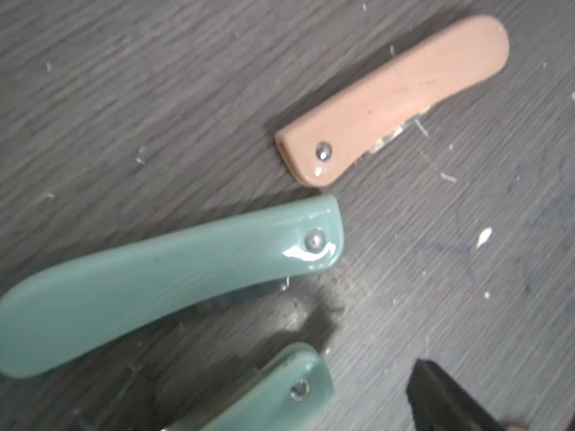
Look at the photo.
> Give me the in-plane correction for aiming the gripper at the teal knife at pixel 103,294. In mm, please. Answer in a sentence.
Getting the TCP in line with the teal knife at pixel 103,294 takes 44 mm left and 27 mm up.
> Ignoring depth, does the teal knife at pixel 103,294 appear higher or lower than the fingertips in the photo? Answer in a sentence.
The teal knife at pixel 103,294 is higher in the photo.
